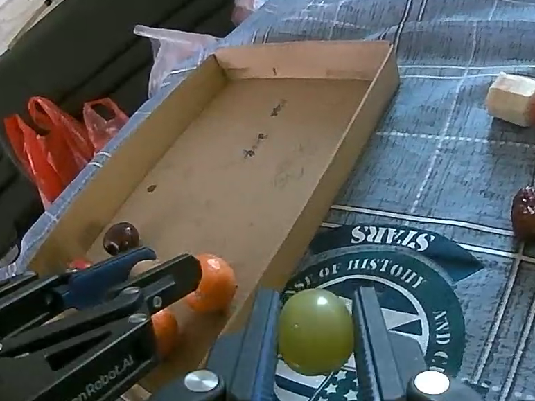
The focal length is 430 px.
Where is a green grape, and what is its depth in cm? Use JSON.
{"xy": [315, 321], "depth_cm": 10.7}
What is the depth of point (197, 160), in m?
0.348
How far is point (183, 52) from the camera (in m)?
0.929
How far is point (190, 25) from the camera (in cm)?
111.6
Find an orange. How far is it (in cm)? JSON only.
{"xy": [215, 290], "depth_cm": 22.3}
